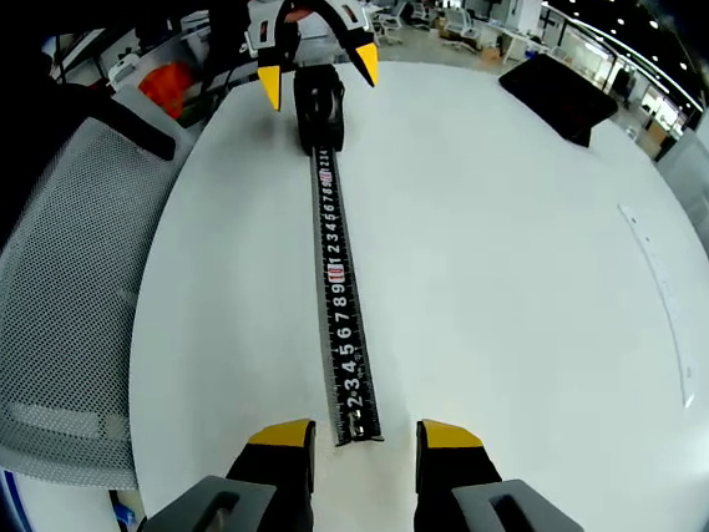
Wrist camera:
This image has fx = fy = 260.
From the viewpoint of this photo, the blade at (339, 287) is 17.0 cm away.
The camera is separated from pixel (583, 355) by 13.7 cm.
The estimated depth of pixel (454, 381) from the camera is 14.0 cm.
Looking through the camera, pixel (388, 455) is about 12.0 cm away.
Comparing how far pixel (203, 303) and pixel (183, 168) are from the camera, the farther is pixel (183, 168).
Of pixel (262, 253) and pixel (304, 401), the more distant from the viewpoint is pixel (262, 253).
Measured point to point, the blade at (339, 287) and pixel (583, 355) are 19.5 cm apart.
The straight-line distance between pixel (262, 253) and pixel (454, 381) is 16.0 cm.
